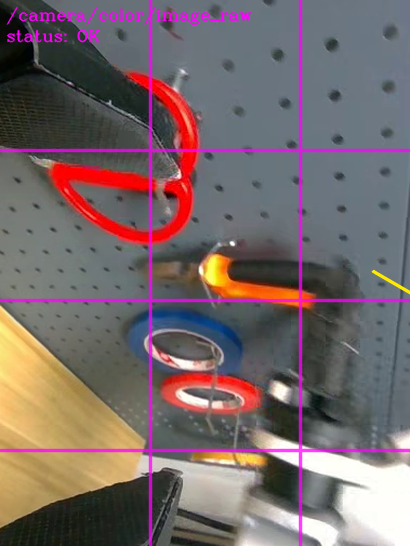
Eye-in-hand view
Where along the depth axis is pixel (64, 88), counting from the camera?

about 0.063 metres

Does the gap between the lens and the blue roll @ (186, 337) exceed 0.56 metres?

no

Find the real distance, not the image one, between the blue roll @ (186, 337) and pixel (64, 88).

about 0.360 metres

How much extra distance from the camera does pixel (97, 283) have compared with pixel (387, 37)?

about 0.192 metres

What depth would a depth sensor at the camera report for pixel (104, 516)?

about 0.083 metres

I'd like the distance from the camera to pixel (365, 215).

about 0.260 metres

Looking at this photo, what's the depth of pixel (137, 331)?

about 0.398 metres

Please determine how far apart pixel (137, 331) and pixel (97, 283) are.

about 0.059 metres

